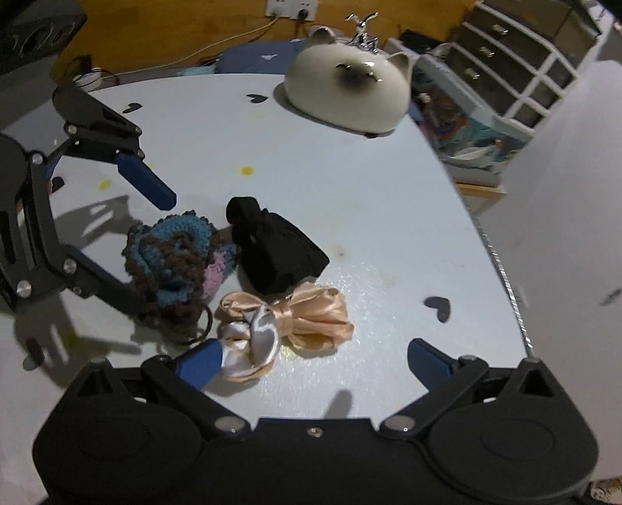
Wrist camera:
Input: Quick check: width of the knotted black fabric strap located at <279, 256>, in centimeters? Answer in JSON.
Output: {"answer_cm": 5.1}
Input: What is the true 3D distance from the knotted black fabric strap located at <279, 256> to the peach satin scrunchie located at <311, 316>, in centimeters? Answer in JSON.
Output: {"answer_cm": 4.6}
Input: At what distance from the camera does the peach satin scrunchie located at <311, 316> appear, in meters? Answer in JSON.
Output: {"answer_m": 0.191}
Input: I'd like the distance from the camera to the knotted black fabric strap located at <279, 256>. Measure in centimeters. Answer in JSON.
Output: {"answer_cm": 19.7}
